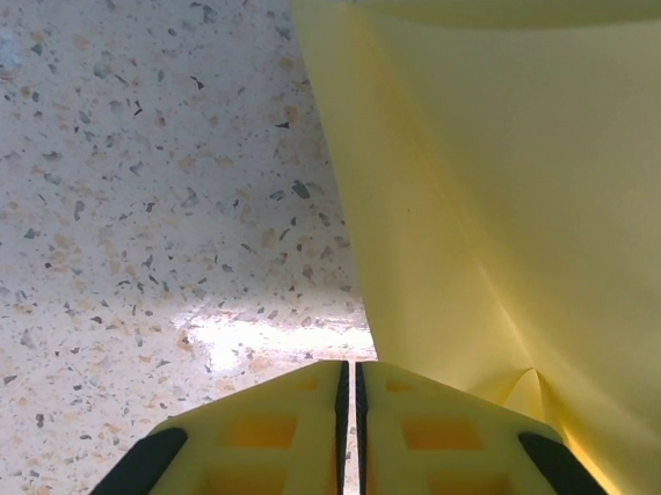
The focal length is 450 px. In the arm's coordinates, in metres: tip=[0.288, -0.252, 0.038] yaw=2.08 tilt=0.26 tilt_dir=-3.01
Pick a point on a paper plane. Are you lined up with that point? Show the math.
Paper plane: at (521, 205)
Going straight down, the gripper lands at: (343, 319)
Gap right in the image ≈ 0.045 m
Gap up in the image ≈ 0.031 m
Image right, in the arm's axes = (cos(yaw), sin(yaw)) = (cos(2.08), sin(2.08)) = (-0.487, 0.873)
Image up, in the arm's axes = (-sin(yaw), cos(yaw)) = (-0.873, -0.487)
Move = gap right · image right + gap up · image up = 0.045 · (-0.487, 0.873) + 0.031 · (-0.873, -0.487) = (-0.049, 0.024) m
New position = tip + move = (0.288, -0.252) + (-0.049, 0.024) = (0.239, -0.228) m
Distance to move = √((-0.049)² + 0.024²) = 0.055 m
Lined up (within 0.02 m)? 0.055 ≥ 0.02, so no
